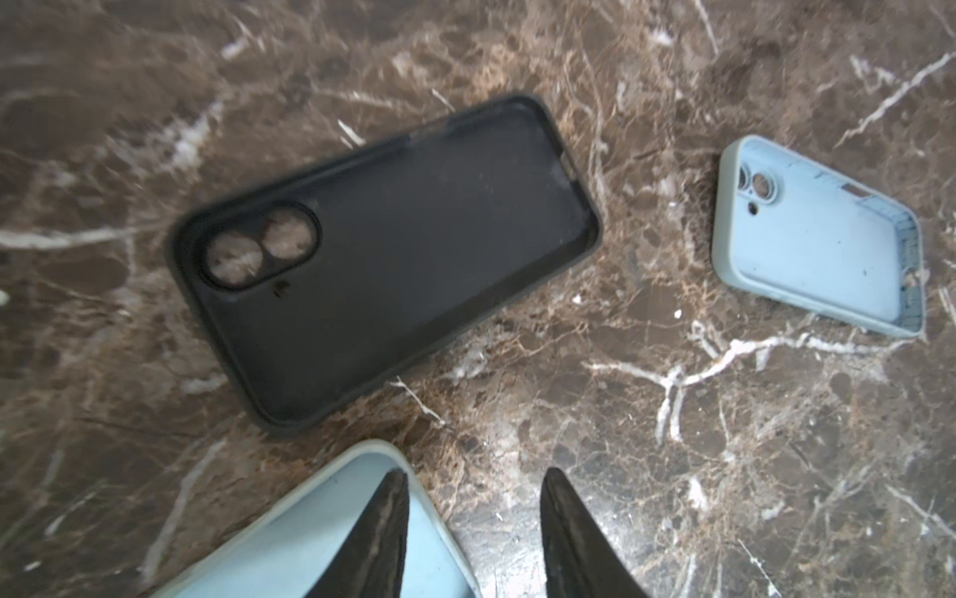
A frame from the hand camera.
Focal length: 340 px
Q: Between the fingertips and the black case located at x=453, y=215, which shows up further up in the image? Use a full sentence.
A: In the image, the black case located at x=453, y=215 appears further up.
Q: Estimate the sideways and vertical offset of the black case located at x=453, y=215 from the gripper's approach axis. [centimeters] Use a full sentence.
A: To center the black case located at x=453, y=215 on the tool axis, the gripper moves 0.7 cm left and 5.5 cm up.
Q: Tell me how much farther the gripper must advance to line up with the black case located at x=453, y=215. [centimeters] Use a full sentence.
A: The fingertips would come level with the black case located at x=453, y=215 after a forward move of 7.4 cm.
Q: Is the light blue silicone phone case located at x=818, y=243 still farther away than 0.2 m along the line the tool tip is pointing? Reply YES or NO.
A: NO
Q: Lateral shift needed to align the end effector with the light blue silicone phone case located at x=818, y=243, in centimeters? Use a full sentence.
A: The side offset from the fingertips to the light blue silicone phone case located at x=818, y=243 works out to 19.7 cm right.
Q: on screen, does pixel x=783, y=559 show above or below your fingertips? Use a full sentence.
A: In the picture, pixel x=783, y=559 is below the fingertips.
